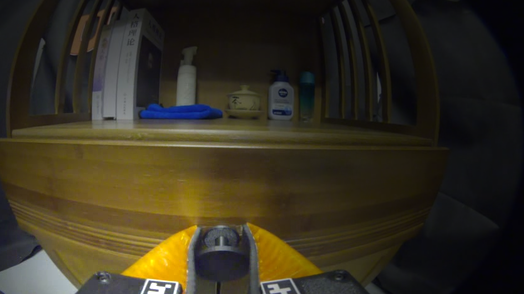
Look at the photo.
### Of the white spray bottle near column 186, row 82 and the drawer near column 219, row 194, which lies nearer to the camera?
Pretty sure it's the drawer.

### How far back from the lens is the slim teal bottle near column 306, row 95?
Maybe 58.7 cm.

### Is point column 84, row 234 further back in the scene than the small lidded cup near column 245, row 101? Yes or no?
no

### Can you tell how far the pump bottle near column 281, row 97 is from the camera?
Looks like 55.6 cm.

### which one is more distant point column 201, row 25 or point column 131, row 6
Point column 201, row 25, by depth.

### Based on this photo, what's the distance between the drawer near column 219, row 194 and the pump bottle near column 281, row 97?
Just about 46.6 cm.

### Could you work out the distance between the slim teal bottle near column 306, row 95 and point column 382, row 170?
I'd say 46.6 cm.

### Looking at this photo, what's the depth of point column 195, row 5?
That's 42.4 cm.

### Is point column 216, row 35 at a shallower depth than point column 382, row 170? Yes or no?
no

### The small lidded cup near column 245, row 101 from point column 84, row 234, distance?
That's roughly 48.2 cm.

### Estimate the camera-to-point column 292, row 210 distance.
It's 15.7 cm away.

